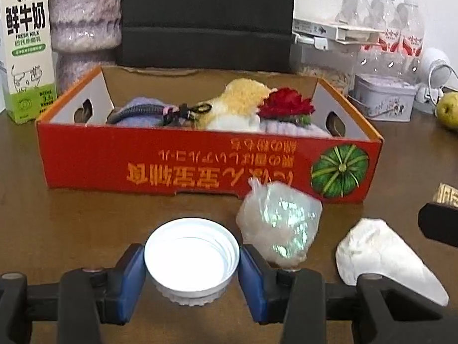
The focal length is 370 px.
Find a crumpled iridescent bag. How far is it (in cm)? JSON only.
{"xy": [277, 224], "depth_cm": 23.8}
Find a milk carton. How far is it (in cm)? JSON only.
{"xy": [23, 49], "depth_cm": 46.2}
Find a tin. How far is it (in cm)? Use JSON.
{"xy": [381, 98], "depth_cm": 55.2}
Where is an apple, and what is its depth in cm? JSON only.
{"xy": [454, 109], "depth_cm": 52.6}
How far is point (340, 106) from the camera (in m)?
0.418
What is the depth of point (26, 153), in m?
0.419
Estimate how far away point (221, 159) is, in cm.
32.5
